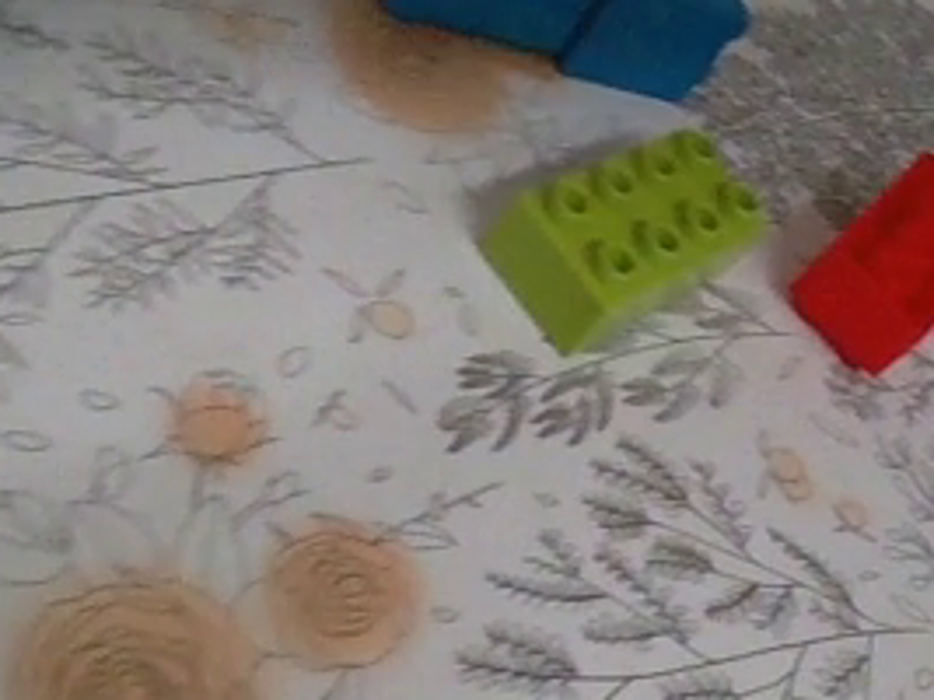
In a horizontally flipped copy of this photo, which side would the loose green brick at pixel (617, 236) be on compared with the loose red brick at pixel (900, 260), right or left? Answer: Right.
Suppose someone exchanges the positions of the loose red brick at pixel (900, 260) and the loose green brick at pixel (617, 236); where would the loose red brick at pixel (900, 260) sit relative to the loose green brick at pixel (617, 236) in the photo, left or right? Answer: Left.
